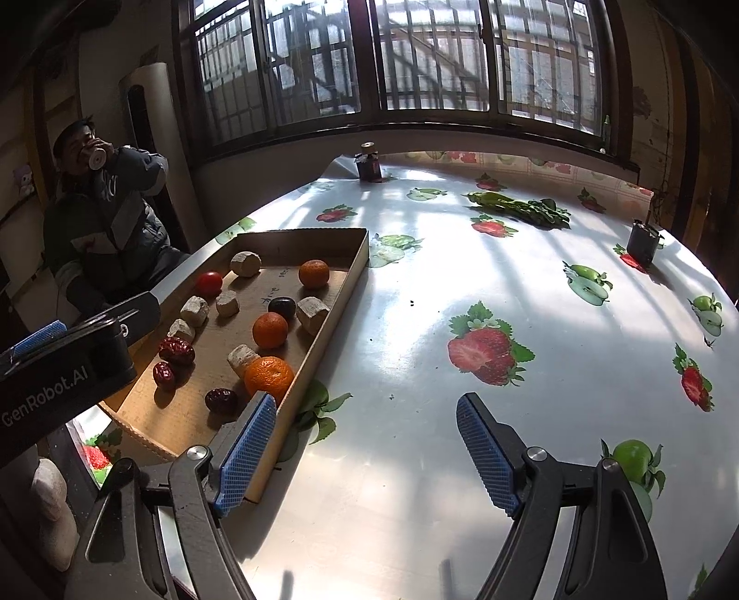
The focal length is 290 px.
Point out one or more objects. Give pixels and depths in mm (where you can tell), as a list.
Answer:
- dark date [221, 400]: 183 mm
- dark plum [282, 307]: 253 mm
- shallow cardboard tray [356, 259]
- red tomato [208, 283]: 306 mm
- table [462, 286]: 280 mm
- dark jar [368, 163]: 615 mm

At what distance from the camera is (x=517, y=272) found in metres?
0.292

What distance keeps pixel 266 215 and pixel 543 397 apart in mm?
508

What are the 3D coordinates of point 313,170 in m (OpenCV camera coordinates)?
(-0.275, -0.799, 1.357)

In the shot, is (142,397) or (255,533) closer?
(255,533)

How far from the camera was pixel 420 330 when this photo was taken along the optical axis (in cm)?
24.1

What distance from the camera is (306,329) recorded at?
9.93 inches

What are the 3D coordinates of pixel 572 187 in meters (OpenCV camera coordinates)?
(0.498, -0.315, 0.490)

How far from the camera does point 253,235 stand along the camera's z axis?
36.3 centimetres

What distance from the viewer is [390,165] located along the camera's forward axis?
0.672 m

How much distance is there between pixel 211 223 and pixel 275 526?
2.200 metres

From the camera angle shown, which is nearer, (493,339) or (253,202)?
(493,339)

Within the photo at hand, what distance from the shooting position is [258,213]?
474 mm

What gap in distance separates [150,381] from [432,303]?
11.52 inches

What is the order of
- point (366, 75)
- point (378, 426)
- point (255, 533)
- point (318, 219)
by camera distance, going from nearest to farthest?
point (255, 533)
point (378, 426)
point (318, 219)
point (366, 75)

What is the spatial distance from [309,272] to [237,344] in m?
0.103

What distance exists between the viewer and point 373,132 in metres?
1.136

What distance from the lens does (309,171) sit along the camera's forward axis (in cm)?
136.9
